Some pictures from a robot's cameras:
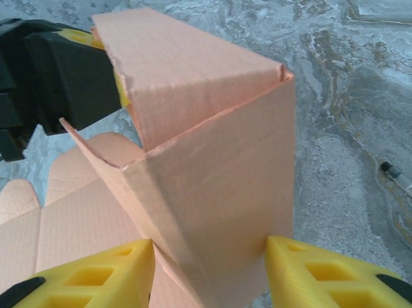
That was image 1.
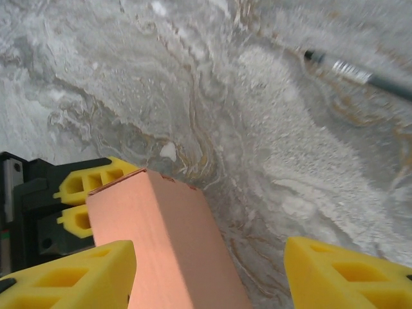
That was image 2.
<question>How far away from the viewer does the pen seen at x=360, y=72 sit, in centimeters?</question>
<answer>19.1 cm</answer>
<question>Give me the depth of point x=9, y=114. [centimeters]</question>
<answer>41.8 cm</answer>
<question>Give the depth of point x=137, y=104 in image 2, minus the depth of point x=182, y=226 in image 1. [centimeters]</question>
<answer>22.4 cm</answer>
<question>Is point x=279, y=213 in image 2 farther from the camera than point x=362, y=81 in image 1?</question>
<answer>no</answer>
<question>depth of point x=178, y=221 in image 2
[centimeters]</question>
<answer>14.8 cm</answer>
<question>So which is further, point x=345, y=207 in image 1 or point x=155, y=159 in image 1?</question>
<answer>point x=345, y=207 in image 1</answer>
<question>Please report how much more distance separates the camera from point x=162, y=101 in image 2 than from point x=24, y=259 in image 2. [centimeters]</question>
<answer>13.7 cm</answer>
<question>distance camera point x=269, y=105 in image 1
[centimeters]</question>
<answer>6.2 cm</answer>
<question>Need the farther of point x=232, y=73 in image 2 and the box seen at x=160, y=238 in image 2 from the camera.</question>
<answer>point x=232, y=73 in image 2</answer>
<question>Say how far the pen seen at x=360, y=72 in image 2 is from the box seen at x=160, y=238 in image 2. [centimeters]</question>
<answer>18.8 cm</answer>
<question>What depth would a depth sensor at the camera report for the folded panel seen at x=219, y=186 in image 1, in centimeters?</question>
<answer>6.6 cm</answer>
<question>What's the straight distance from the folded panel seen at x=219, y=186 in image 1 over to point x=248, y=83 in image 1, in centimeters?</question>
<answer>2.7 cm</answer>
